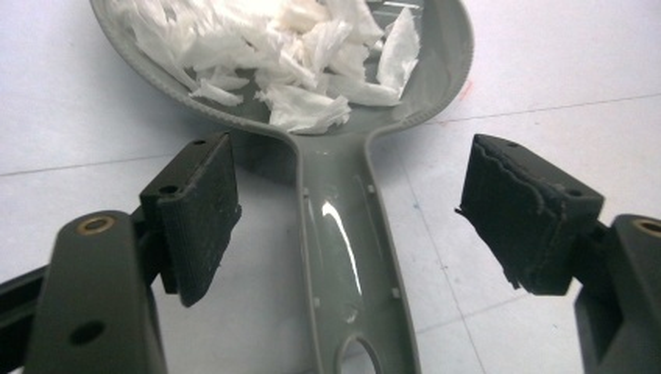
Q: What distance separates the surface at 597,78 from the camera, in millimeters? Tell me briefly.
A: The range from the camera to the surface at 597,78 is 227 mm.
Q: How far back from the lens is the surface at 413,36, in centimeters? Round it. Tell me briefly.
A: From where the picture was taken, the surface at 413,36 is about 17 cm away.
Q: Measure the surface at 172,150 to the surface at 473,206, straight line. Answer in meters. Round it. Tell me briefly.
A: The straight-line distance between the surface at 172,150 and the surface at 473,206 is 0.12 m.
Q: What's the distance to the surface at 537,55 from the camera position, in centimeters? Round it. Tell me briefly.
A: The surface at 537,55 lies at roughly 22 cm from the camera.
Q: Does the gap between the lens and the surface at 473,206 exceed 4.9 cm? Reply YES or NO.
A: YES
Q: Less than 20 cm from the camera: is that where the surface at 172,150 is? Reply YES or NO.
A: YES
